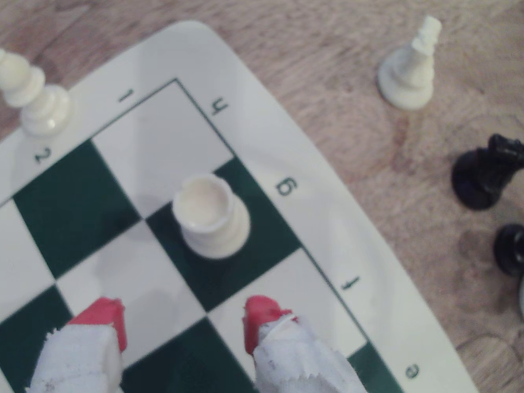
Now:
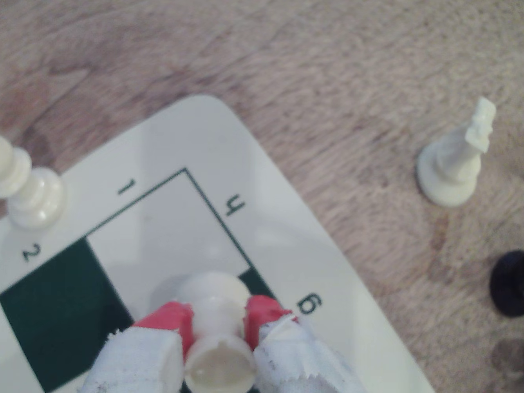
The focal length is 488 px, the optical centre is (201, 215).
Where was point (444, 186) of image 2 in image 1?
[402, 91]
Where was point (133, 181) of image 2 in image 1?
[131, 90]
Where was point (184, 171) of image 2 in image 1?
[175, 81]
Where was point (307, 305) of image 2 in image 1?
[284, 188]
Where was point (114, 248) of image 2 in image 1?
[117, 146]
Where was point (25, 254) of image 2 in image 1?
[37, 157]
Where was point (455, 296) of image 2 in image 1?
[419, 186]
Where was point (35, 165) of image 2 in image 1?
[47, 82]
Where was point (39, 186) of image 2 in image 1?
[50, 99]
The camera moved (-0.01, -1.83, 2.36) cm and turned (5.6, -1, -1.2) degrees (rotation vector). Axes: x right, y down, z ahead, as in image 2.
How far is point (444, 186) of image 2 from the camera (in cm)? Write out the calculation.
In image 1: (402, 91)
Lens distortion: too large to triangulate
Depth ≈ 13.0 cm
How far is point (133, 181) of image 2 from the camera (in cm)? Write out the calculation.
In image 1: (131, 90)
Lens distortion: too large to triangulate
Depth ≈ 15.3 cm
